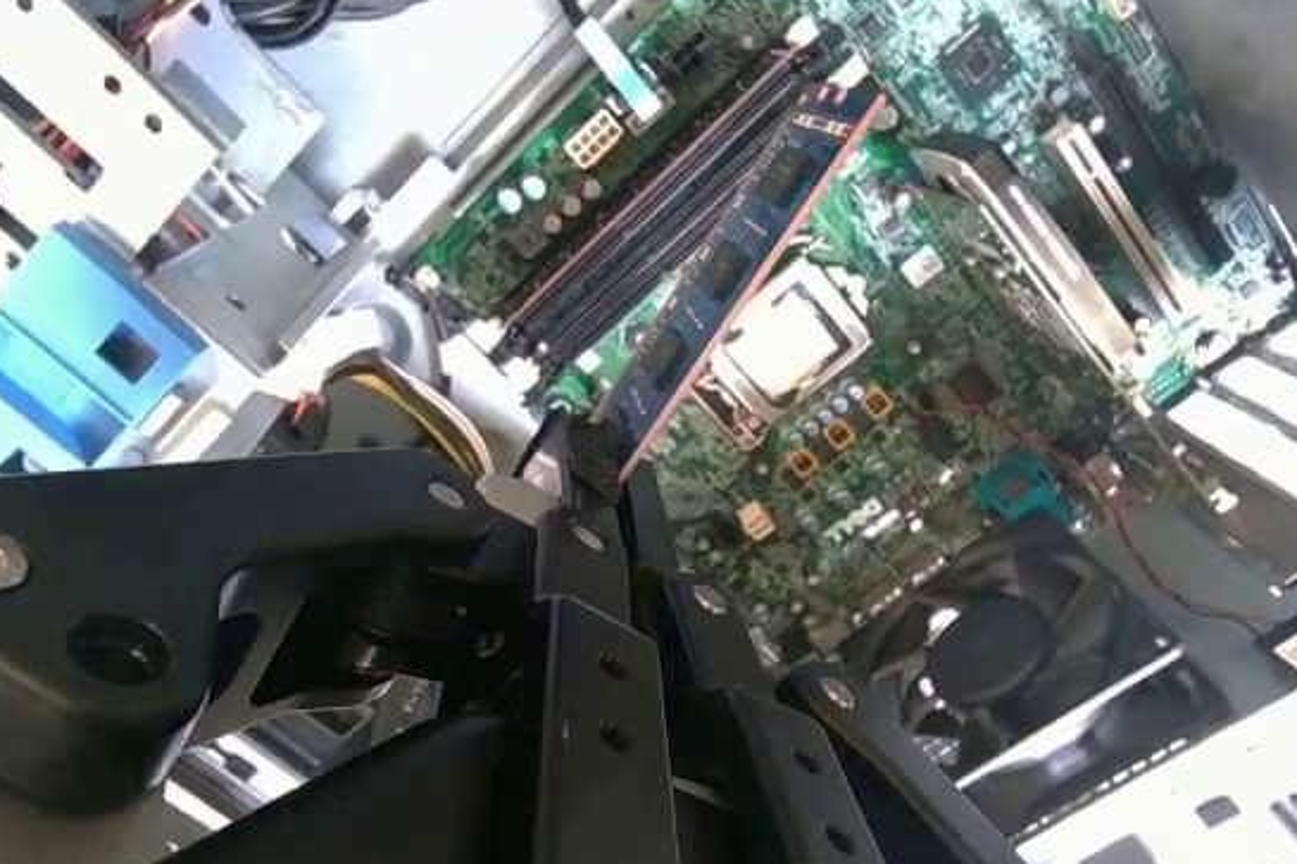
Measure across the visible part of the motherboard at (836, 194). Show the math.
Physical span ≈ 24.7 cm
Edges: (665, 9), (1121, 503)
Span in the image = sqrt((1121 - 665)^2 + (503 - 9)^2) = 672 px
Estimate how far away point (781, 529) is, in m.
0.400
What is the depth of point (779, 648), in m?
0.421
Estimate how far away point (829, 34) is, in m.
0.298
